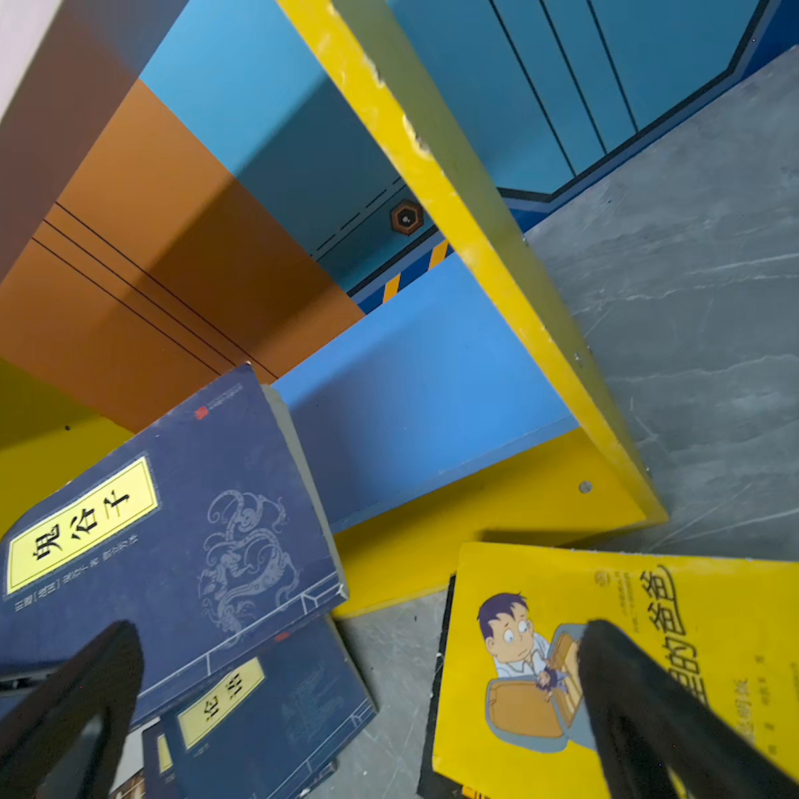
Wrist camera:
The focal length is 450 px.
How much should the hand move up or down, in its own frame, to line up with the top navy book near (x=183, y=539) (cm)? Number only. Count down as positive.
+7.6

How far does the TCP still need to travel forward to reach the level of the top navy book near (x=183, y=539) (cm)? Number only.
10.6

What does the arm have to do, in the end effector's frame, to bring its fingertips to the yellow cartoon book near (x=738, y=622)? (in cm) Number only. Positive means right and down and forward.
+20.0, +11.9, +9.2

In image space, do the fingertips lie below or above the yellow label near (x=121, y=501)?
below

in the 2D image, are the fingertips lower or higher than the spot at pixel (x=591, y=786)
higher

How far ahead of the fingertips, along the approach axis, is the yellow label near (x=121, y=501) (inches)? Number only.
5.2

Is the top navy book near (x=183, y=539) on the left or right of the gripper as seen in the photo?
left

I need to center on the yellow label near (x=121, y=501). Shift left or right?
left

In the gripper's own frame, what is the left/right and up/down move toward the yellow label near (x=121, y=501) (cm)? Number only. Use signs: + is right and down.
-12.6, +7.4

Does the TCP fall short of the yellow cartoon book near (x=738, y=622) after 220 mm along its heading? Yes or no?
no

